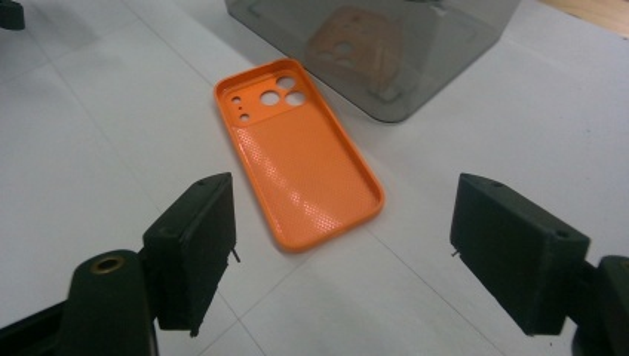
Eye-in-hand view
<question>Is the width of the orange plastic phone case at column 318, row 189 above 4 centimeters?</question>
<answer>yep</answer>
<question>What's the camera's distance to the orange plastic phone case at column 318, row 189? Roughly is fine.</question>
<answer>Its depth is about 22 centimeters.</answer>
